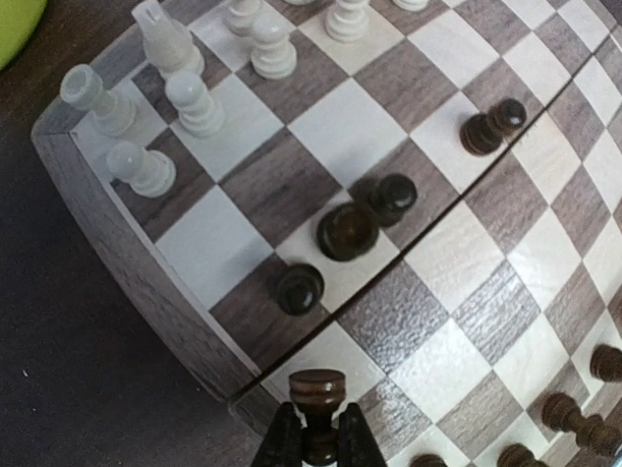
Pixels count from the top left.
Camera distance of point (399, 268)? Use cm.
About 11.1 cm.
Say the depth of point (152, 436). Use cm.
About 13.1 cm.
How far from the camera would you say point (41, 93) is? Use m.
About 0.138 m.
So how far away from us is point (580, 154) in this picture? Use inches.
About 4.6 in.
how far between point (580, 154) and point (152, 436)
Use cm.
About 23.4 cm.
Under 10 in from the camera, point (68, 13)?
Yes.
